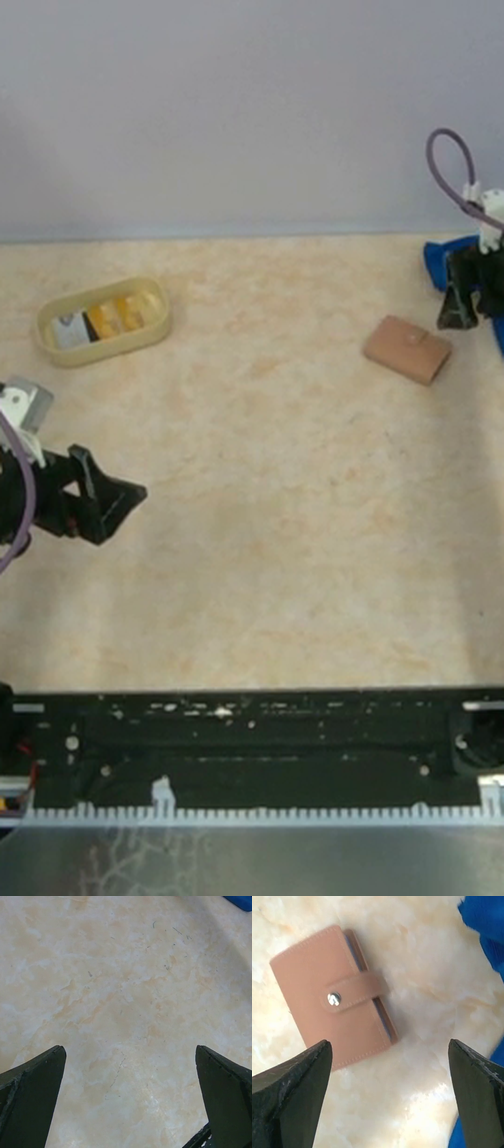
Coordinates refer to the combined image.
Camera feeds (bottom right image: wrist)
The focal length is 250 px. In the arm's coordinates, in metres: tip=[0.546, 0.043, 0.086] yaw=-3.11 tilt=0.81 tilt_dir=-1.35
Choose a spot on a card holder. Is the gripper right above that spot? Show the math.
Card holder: at (333, 998)
Where the gripper would land: (406, 1029)
Gap right in the image ≈ -0.051 m
Gap up in the image ≈ 0.027 m
Image right, in the arm's axes = (cos(yaw), sin(yaw)) = (cos(-3.11), sin(-3.11)) = (-1.000, -0.032)
Image up, in the arm's axes = (-sin(yaw), cos(yaw)) = (0.032, -1.000)
Move = gap right · image right + gap up · image up = -0.051 · (-1.000, -0.032) + 0.027 · (0.032, -1.000) = (0.052, -0.025) m
Target = tip + move = (0.546, 0.043) + (0.052, -0.025) = (0.598, 0.018) m
Length of the move = √(0.052² + (-0.025)²) = 0.058 m
Lined up (within 0.02 m)? 0.058 ≥ 0.02, so no
